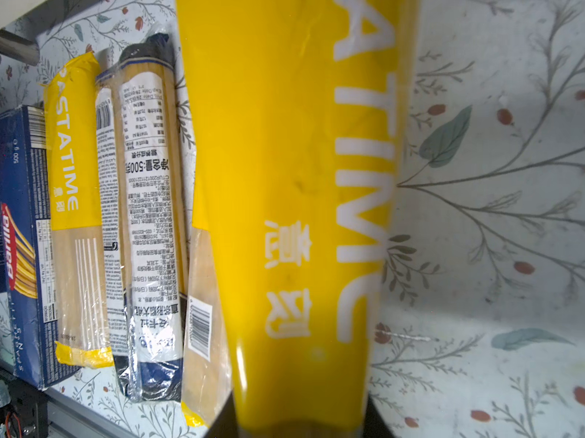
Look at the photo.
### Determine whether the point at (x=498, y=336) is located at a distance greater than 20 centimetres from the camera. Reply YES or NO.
NO

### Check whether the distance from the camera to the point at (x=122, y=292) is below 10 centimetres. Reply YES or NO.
NO

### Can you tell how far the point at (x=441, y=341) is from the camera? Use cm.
It's 13.6 centimetres away.

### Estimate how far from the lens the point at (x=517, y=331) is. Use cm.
The camera is 12.1 centimetres from the point at (x=517, y=331).

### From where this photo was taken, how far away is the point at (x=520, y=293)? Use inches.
Its depth is about 4.7 inches.

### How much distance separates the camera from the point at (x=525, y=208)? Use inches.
Roughly 4.6 inches.

